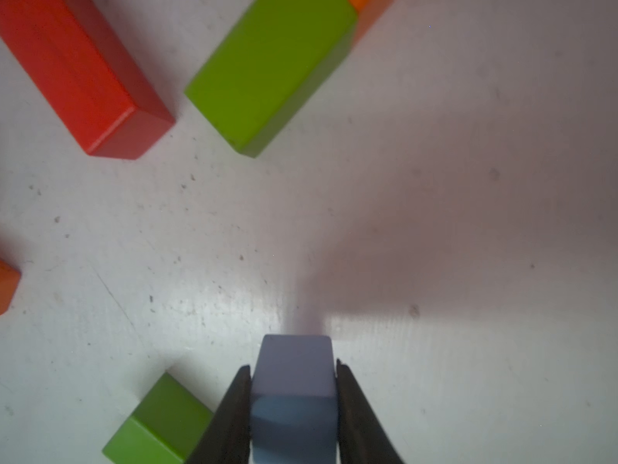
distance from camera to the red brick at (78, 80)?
approx. 9.7 centimeters
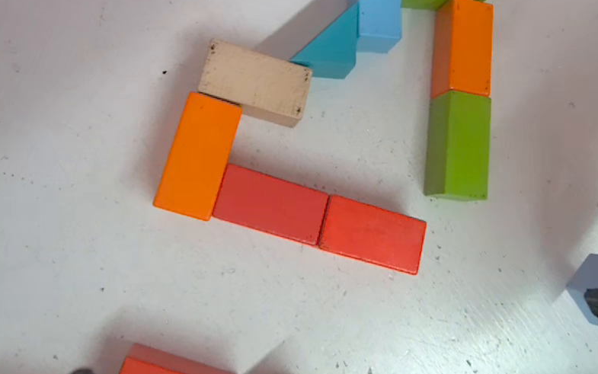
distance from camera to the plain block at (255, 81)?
approx. 28.3 centimeters
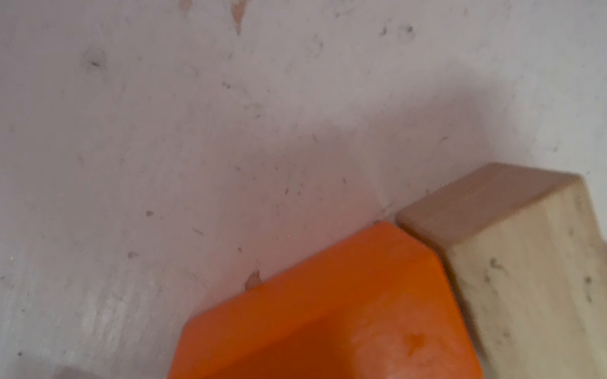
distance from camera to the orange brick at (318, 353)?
approx. 7.9 centimeters
